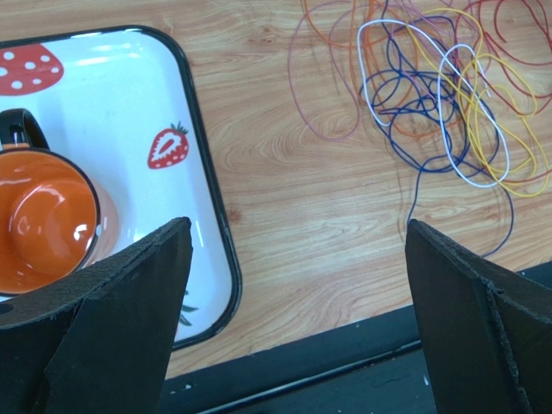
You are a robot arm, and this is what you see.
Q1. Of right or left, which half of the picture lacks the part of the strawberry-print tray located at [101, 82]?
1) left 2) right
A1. 2)

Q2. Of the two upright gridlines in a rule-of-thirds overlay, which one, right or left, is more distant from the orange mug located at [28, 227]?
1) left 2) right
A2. 2)

